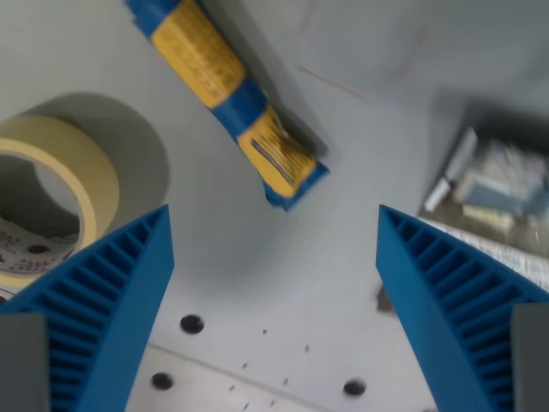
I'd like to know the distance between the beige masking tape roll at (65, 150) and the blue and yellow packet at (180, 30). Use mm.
97

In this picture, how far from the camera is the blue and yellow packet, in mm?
273

